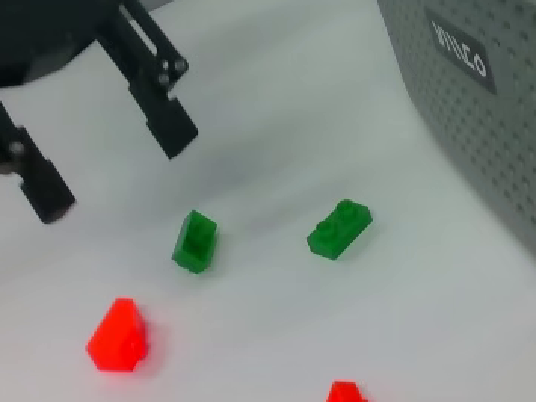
Prompt: To slide the small green block at (348, 222) toward the red block at (118, 345), which way should I push it, right or left, from the camera's view?
Response: Left

Prompt: Is it wrong to say that the small green block at (348, 222) sits right of the red block at (118, 345) from the camera's point of view?
Response: No

Prompt: If this image loads line by line from the top down, which of the small green block at (348, 222) or the red block at (118, 345) appears on screen first?
Response: The small green block

